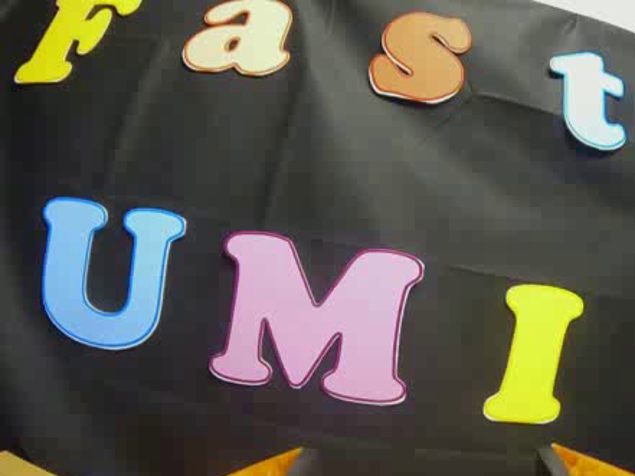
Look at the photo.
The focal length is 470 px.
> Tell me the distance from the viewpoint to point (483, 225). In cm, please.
74 cm.
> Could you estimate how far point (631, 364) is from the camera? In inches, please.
28 in.
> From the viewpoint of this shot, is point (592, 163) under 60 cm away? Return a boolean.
False
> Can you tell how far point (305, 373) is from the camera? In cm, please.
72 cm.
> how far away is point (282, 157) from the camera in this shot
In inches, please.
30 in.
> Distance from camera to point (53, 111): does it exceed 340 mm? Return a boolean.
True
